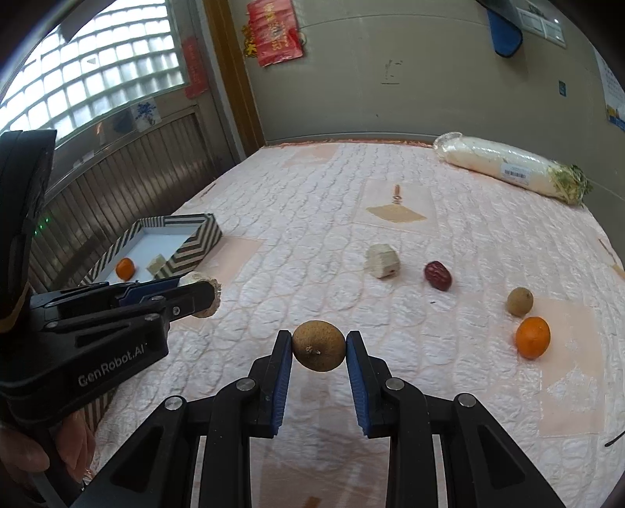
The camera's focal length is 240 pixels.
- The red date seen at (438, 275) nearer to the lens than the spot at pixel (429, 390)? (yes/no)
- No.
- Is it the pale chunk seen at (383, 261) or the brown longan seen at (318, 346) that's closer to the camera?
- The brown longan.
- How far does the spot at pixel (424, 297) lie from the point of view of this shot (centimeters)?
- 18.5 centimeters.
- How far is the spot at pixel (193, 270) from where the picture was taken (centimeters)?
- 26.7 centimeters.
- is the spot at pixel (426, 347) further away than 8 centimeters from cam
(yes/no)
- Yes.
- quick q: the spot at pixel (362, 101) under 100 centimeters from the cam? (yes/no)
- Yes.
